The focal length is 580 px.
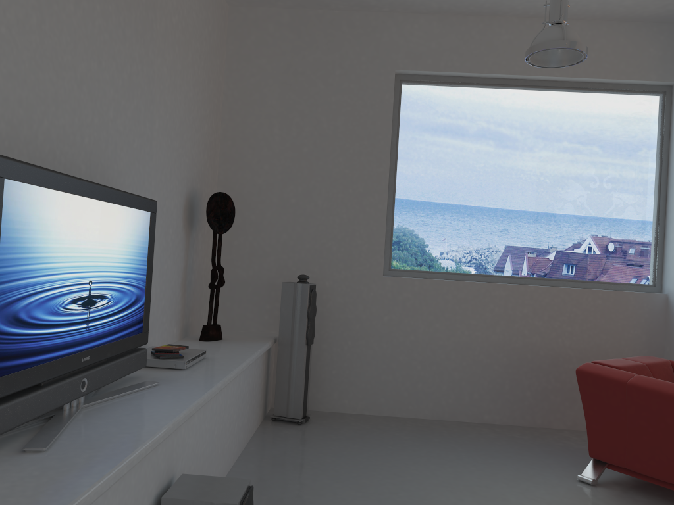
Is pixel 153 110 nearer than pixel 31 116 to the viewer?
No

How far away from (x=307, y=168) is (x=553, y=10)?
7.50ft

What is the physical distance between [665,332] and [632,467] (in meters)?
1.78

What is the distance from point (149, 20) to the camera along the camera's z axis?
342 centimetres

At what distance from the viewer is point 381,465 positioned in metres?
3.78

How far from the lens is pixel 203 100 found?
4569 millimetres

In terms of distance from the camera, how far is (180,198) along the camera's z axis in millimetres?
4159

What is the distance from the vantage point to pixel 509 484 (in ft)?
11.8

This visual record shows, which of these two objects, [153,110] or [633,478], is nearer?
[153,110]

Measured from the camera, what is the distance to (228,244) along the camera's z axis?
202 inches

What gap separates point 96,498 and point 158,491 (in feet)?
2.35

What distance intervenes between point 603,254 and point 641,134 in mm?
1094

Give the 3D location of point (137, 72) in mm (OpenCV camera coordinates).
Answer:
(-1125, -1018, 3288)

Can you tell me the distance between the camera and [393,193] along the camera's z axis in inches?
204

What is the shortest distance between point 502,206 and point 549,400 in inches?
67.3

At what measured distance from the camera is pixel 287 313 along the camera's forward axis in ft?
15.3

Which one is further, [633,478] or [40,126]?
[633,478]

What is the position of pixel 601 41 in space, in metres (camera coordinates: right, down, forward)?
(2.27, -1.80, 4.99)

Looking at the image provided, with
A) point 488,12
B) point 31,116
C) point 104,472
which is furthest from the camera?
point 488,12

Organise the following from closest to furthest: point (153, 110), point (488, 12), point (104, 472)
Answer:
point (104, 472)
point (153, 110)
point (488, 12)

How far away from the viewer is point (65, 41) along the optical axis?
8.27 ft

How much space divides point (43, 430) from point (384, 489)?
6.67 ft

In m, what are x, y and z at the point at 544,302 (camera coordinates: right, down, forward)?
(1.77, 0.43, 4.98)
